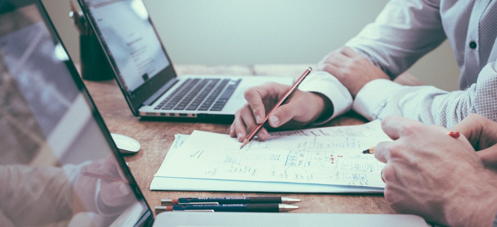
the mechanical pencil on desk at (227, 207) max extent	13 centimeters
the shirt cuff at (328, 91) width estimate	8 centimeters
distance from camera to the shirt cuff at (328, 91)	60 centimeters
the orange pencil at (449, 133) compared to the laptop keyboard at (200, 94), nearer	The orange pencil
